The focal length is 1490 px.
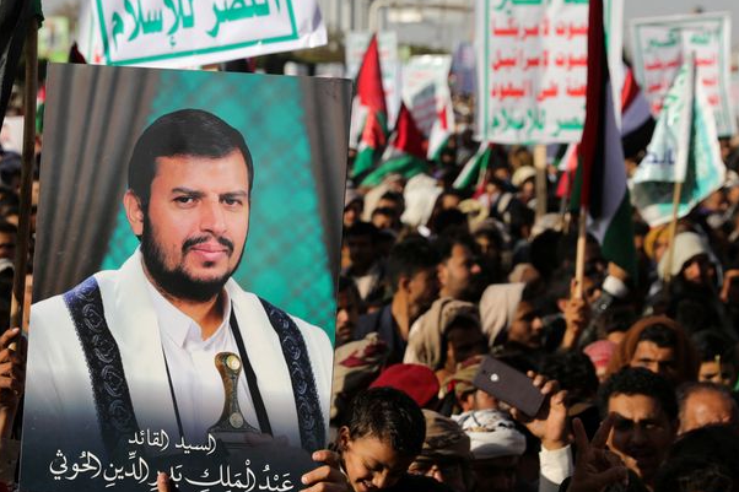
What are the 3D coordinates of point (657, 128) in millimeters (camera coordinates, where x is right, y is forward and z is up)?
(2009, 10452, 822)

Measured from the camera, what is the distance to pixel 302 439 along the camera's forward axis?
3003 millimetres

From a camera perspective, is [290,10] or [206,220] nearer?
[206,220]

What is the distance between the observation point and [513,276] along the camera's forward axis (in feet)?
30.0

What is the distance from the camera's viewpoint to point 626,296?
8.48 meters

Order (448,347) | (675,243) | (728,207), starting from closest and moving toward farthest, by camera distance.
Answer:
(448,347) < (675,243) < (728,207)

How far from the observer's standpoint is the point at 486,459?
4.66 metres

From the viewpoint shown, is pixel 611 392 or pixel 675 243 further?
pixel 675 243

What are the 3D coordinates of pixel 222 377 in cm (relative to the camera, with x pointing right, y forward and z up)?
(-30, 304, -27)

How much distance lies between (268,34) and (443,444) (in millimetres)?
2238

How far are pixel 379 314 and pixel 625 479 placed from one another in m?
3.76

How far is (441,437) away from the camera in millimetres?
4259

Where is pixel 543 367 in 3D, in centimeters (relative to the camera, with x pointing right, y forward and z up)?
(68, 580, -47)

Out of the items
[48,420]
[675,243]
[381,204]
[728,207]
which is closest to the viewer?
[48,420]

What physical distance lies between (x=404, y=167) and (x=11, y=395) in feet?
38.4

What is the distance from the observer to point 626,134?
37.9ft

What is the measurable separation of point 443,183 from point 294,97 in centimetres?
1349

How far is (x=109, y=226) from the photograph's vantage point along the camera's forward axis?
308 centimetres

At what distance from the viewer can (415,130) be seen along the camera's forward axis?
15.0m

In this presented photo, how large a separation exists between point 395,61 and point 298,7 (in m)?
16.0

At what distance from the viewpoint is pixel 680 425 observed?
5.38 meters

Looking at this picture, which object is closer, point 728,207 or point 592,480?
point 592,480

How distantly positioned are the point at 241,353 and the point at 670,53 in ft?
40.1
